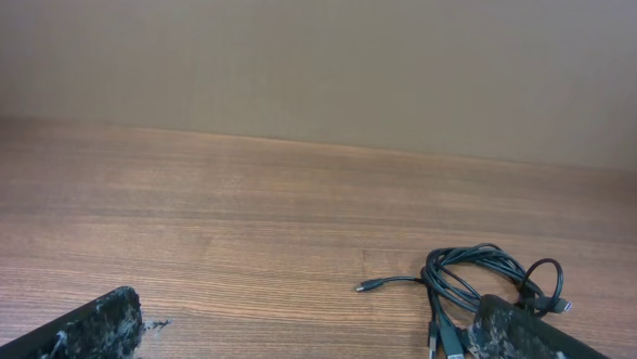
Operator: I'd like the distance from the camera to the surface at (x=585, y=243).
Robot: 17.6 inches.
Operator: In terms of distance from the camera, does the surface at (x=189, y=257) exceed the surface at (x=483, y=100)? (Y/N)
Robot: N.
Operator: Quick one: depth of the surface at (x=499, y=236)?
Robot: 17.3 inches.
